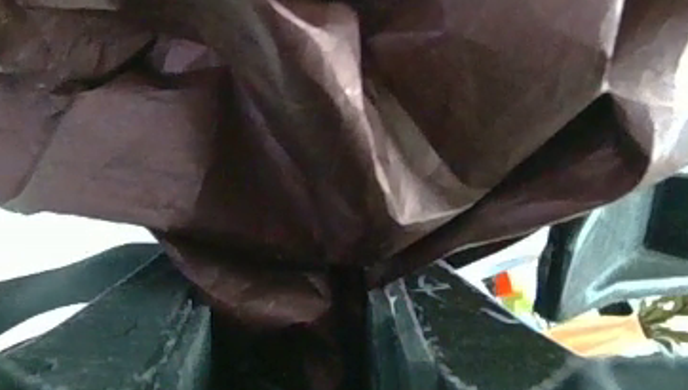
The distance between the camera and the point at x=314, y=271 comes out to 10 cm.
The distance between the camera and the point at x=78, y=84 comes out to 8 cm.
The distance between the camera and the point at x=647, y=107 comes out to 8 cm.
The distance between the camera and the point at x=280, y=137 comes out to 8 cm.
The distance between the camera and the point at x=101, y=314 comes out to 9 cm.
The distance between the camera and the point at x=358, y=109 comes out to 8 cm.
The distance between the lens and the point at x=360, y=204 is 9 cm.
